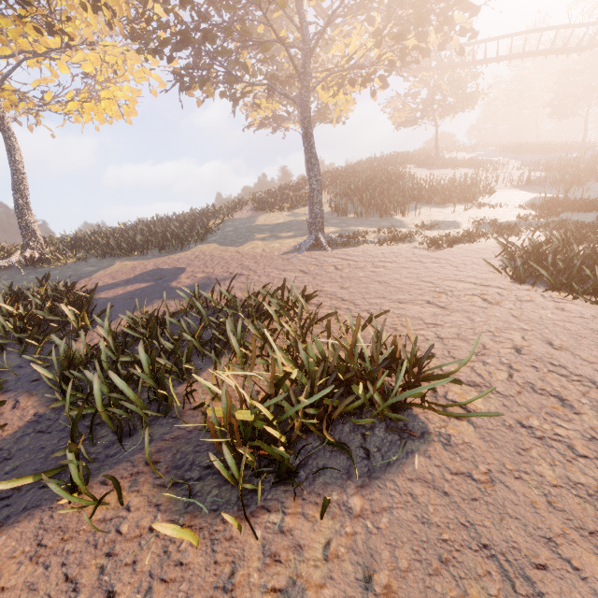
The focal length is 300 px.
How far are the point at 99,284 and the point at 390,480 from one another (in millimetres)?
12566

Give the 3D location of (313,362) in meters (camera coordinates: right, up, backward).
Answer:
(0.21, -0.90, -4.28)

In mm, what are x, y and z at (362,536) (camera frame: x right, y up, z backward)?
(582, -2193, -2758)

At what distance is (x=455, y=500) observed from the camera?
303 cm

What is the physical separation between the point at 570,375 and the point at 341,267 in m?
7.30

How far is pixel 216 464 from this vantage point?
3.02 m

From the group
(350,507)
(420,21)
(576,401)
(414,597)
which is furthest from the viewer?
(420,21)

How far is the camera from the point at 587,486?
3148 mm

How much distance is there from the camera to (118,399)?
4891mm

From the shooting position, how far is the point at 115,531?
9.52ft

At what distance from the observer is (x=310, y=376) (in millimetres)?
4320

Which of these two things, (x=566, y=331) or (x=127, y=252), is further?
(x=127, y=252)

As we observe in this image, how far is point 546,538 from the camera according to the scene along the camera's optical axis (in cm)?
275

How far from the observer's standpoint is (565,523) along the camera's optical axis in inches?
112

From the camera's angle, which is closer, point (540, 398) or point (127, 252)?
point (540, 398)

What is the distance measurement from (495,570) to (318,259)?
10.6 meters

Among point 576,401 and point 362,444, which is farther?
point 576,401

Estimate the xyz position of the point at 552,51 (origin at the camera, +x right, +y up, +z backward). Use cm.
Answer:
(1947, 1897, -2295)

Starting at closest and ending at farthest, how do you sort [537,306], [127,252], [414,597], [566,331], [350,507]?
[414,597] < [350,507] < [566,331] < [537,306] < [127,252]

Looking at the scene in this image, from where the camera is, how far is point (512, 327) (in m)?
5.89

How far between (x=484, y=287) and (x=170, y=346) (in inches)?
309

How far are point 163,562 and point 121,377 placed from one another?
367cm

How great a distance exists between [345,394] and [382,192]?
76.7 feet
